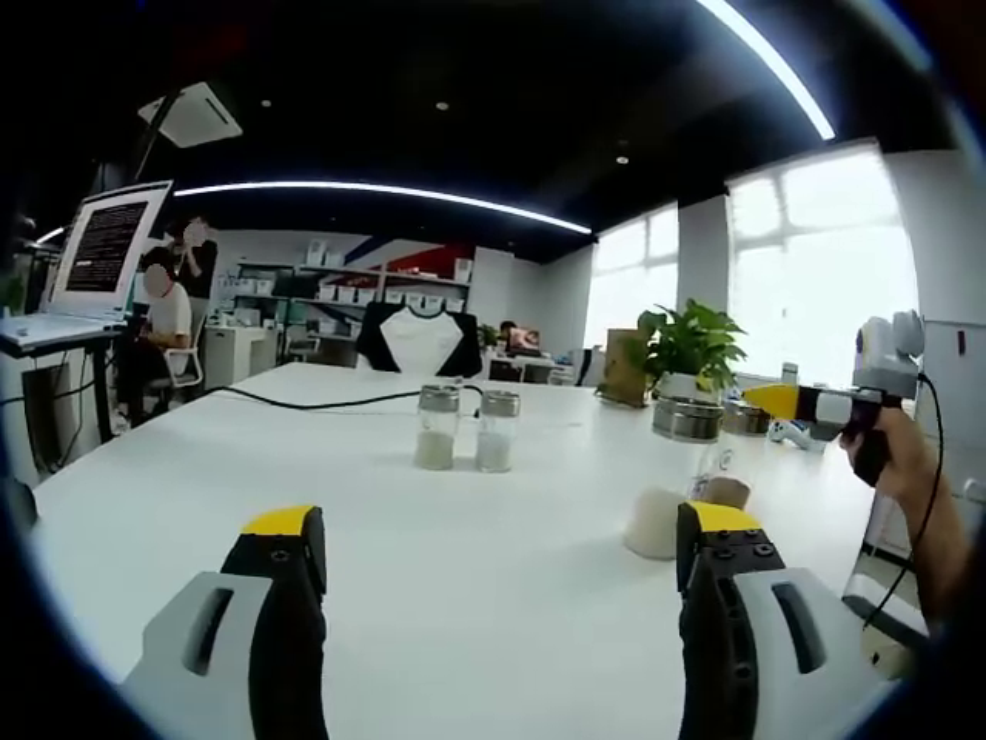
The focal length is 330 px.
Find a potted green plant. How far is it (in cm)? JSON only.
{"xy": [694, 347], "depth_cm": 83.4}
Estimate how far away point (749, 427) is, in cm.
21.3
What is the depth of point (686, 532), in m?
0.093
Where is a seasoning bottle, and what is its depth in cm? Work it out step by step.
Position in the image: (439, 400)
Edges: (420, 426), (457, 428)
Size in the image = sqrt((457 - 420)^2 + (428 - 426)^2) = 37 px
True size: about 4.0 cm
Distance from the camera = focal length * true size / size in the image = 330 * 4.0 / 37 = 35.7 cm
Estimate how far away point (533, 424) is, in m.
0.615
